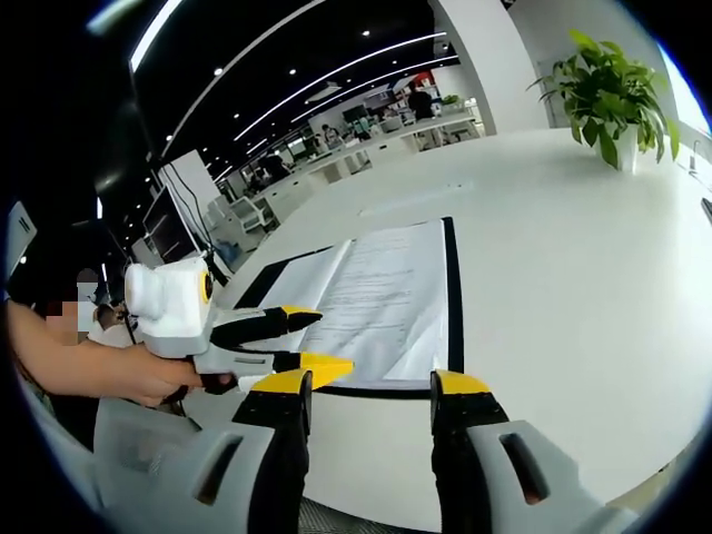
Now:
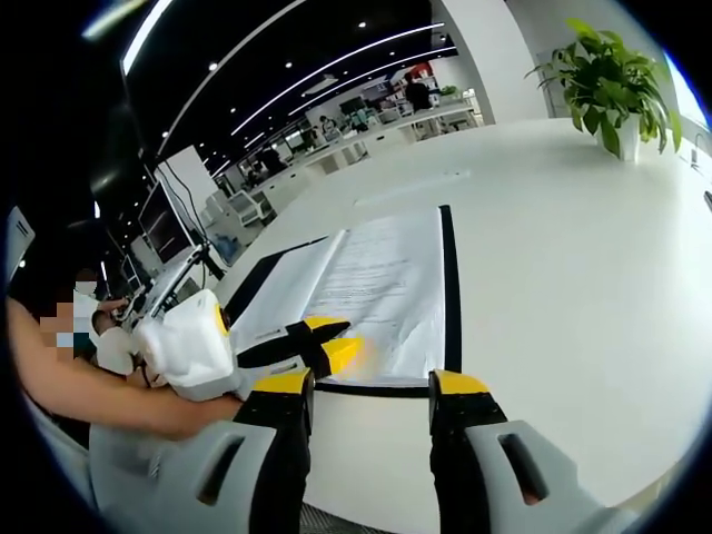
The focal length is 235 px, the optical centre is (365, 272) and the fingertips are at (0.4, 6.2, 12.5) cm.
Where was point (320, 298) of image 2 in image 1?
[327, 304]
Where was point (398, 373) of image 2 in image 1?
[403, 376]
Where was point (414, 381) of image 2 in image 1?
[417, 383]
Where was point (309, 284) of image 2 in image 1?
[316, 291]
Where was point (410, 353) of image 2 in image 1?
[414, 358]
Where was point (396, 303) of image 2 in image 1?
[401, 310]
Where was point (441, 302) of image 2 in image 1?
[444, 308]
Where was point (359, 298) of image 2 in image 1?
[365, 304]
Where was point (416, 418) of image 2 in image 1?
[418, 419]
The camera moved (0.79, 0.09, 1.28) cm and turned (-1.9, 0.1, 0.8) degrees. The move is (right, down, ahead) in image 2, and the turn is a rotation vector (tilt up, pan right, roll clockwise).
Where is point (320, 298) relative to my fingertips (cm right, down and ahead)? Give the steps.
Match in image 1: (327, 304)
Lens distortion: small
Without the rotation = (327, 304) rotated by (1.9, -0.1, -0.8) degrees = (327, 297)
Parallax in x = 327 - 320 = 7 px, too small to triangulate
Estimated depth ≈ 31.7 cm
Right of the camera = (x - centre x) · depth / focal length = (320 - 365) · 31.7 / 235 = -6.1 cm
Down from the camera = (y - centre y) · depth / focal length = (298 - 272) · 31.7 / 235 = 3.5 cm
Offset = (right, down, depth) - fingertips = (-6.1, 3.5, 31.7) - (0.4, 6.2, 12.5) = (-6.5, -2.7, 19.2) cm
Between the fingers? no
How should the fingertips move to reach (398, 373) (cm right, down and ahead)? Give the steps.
Match in image 1: (403, 376)
Lens distortion: small
Without the rotation = (403, 376) rotated by (1.9, -0.1, -0.8) degrees = (403, 366)
Parallax in y = 366 - 373 = -7 px, too small to triangulate
Estimated depth ≈ 18.5 cm
Right of the camera ≈ 2.8 cm
Down from the camera ≈ 8.6 cm
Offset = (right, down, depth) - fingertips = (2.8, 8.6, 18.5) - (0.4, 6.2, 12.5) = (2.4, 2.4, 6.0) cm
Between the fingers? no
